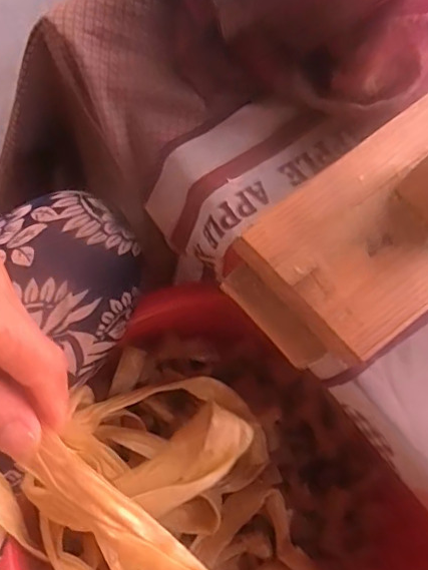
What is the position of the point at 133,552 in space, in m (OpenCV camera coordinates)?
(-0.027, 0.091, 0.182)

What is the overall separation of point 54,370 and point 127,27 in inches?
9.58

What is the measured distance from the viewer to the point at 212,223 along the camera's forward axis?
0.346 meters

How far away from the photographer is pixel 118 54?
34.6cm

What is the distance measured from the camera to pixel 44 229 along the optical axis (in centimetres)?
34.0

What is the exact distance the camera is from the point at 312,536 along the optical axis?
1.526ft

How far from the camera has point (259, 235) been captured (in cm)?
29.5

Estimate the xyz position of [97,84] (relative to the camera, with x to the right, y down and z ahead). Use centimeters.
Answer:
(-7.1, -11.9, 34.0)

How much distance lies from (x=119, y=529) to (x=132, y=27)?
0.292 m

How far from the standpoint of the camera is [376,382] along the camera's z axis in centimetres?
32.6

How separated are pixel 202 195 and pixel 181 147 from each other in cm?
3.3

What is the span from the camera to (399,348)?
33.4cm

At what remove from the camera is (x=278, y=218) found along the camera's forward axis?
301 mm

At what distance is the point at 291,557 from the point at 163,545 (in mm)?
277

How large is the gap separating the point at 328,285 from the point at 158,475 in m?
0.149

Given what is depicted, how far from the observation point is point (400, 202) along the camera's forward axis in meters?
0.315

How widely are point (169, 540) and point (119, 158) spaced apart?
0.252 metres

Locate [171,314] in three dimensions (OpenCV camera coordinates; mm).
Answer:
(-34, 23, 425)
